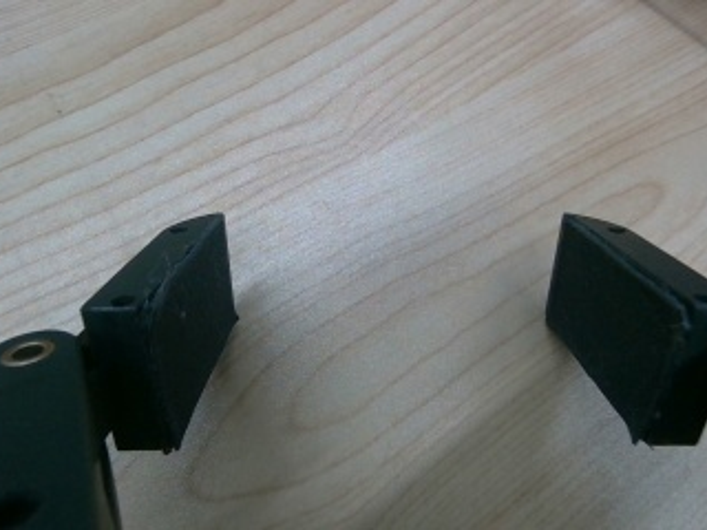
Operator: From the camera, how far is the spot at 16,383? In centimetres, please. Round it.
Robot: 6 cm
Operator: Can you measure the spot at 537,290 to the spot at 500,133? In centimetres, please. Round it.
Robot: 4 cm
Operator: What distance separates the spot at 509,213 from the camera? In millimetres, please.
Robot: 115 mm
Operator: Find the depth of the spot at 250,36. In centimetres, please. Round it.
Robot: 14 cm
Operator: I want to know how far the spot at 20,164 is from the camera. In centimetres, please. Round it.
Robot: 12 cm
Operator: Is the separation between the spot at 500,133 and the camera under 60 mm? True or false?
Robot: false
